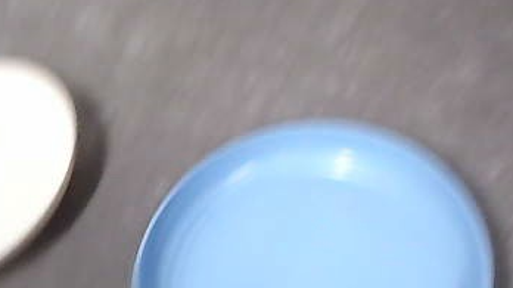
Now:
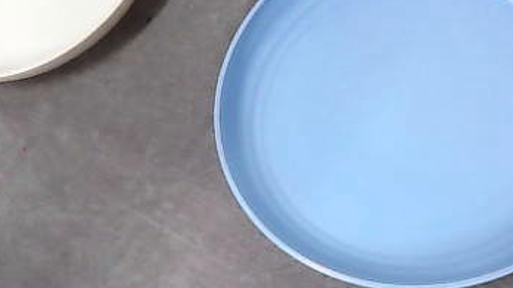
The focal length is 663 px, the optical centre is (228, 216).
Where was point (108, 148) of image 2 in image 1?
out of view
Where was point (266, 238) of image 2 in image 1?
out of view
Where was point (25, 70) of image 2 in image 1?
out of view
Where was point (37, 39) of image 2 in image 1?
out of view
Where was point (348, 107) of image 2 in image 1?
[253, 281]
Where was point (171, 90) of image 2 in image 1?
[96, 281]
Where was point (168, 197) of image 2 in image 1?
out of view
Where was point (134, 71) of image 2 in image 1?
[62, 267]
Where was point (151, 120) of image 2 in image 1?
out of view
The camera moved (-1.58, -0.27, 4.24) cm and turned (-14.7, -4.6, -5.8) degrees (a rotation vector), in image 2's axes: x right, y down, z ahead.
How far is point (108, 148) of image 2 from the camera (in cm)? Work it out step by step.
In image 1: out of view, so can't triangulate
Depth by eye ~ 39.0 cm
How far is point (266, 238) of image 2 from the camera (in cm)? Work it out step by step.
In image 1: out of view, so can't triangulate
Depth by eye ~ 34.9 cm
